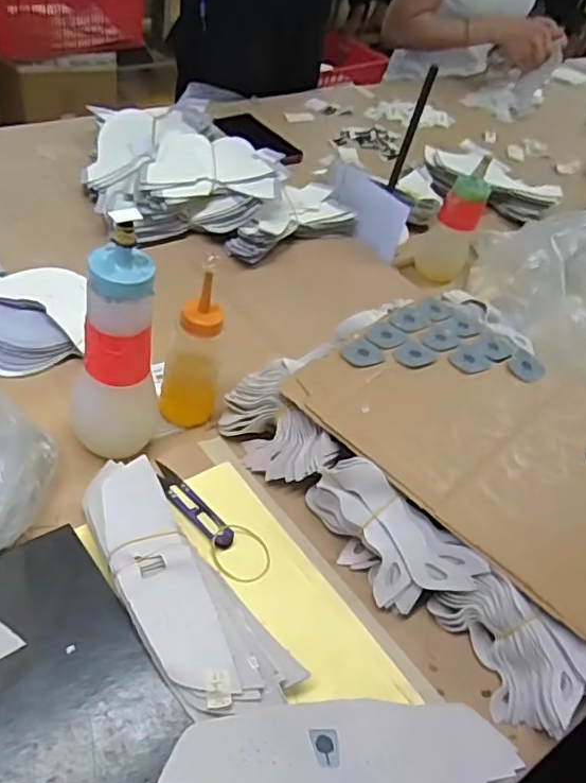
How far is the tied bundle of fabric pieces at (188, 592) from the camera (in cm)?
43.9
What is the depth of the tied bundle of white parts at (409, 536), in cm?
47.6
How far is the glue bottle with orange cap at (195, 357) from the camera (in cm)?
52.2
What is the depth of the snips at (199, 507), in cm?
50.4
